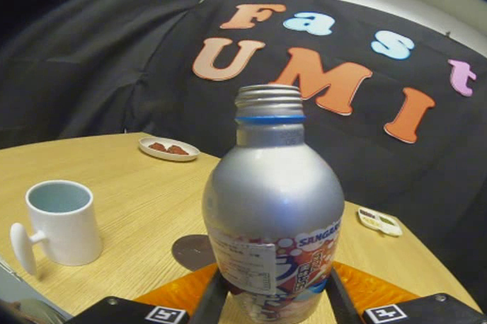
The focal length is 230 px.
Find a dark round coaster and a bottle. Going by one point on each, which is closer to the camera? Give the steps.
Dark round coaster: at (192, 250), depth ≈ 29.9 cm
Bottle: at (274, 199), depth ≈ 8.7 cm
Comparison: 8.7 < 29.9
Closer: bottle
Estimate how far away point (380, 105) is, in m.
0.811
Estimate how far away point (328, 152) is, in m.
0.904
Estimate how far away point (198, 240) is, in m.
0.328
